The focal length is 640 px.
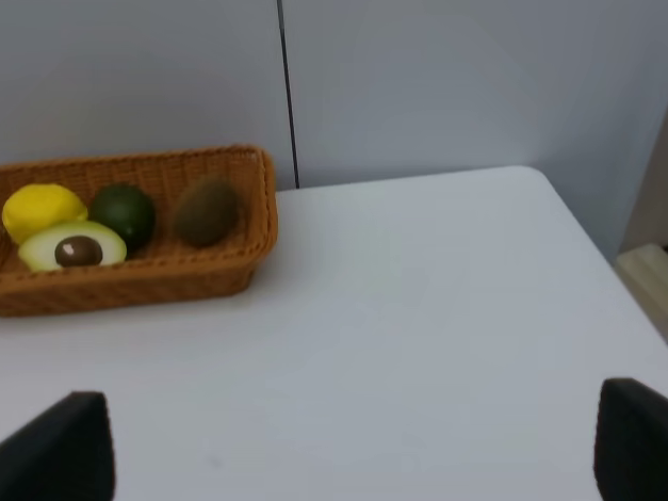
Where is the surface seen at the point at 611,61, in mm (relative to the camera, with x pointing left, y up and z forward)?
(-292, 200, 688)

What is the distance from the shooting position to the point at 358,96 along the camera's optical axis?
689 mm

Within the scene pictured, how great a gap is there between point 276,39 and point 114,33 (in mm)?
154

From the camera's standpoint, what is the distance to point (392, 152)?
2.422ft

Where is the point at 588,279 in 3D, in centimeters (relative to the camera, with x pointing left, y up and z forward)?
(-23.3, -2.7, 59.3)

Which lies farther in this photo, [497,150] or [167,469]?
[497,150]

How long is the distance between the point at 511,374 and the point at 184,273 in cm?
27.5

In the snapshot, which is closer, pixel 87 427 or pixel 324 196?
pixel 87 427

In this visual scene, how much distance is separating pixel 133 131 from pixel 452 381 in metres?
0.42

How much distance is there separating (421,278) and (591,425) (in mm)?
200

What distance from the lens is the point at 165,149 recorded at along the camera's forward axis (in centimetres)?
70.5

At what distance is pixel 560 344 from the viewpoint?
53.3 cm

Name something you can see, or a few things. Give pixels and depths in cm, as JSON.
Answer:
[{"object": "orange-tan basket", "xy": [132, 284], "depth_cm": 55.3}]

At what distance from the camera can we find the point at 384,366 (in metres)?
0.52

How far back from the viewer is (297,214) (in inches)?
27.67

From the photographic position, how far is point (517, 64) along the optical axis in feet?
2.24

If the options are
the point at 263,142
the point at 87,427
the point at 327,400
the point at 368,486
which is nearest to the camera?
the point at 87,427

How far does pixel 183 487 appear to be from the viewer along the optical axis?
44.7 centimetres
